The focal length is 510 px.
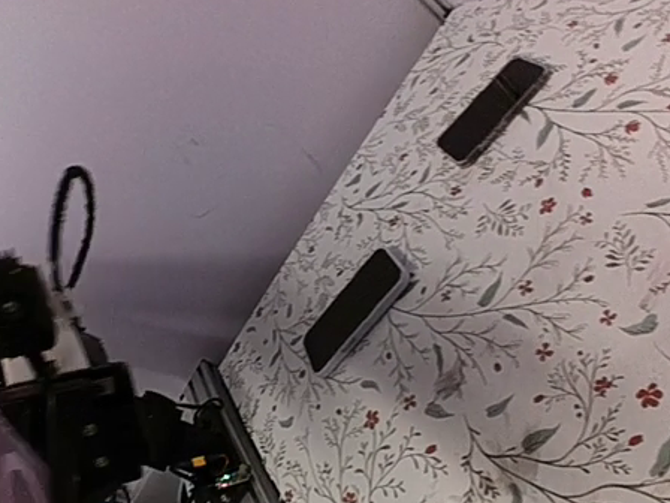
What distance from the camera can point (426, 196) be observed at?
56.6cm

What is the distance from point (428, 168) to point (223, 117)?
330 millimetres

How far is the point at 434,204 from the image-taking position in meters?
0.549

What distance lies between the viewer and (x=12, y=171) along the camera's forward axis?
0.622 m

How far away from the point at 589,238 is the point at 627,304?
70mm

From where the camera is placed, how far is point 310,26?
2.482 ft

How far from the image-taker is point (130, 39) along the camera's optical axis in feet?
2.138

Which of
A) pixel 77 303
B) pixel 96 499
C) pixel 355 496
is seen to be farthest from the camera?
pixel 77 303

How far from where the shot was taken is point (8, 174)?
620 millimetres

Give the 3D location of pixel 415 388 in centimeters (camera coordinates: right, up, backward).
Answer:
(7.0, -11.9, -43.2)

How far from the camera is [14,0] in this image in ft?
1.845

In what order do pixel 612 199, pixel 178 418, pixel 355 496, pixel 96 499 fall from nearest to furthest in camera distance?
1. pixel 96 499
2. pixel 612 199
3. pixel 355 496
4. pixel 178 418

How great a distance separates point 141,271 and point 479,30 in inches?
24.11

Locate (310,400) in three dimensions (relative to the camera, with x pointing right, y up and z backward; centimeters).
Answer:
(-2.7, -16.1, -53.8)

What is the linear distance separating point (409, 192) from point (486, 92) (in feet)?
0.497

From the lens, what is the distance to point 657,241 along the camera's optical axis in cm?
31.6

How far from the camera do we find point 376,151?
71.6cm

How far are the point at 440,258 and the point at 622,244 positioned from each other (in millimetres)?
193

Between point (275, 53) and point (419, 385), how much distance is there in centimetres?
55.3

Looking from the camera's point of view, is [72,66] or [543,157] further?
[72,66]

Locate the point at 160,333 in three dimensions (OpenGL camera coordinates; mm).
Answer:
(-279, -129, -776)

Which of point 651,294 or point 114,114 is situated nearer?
point 651,294

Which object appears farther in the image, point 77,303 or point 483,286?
point 77,303
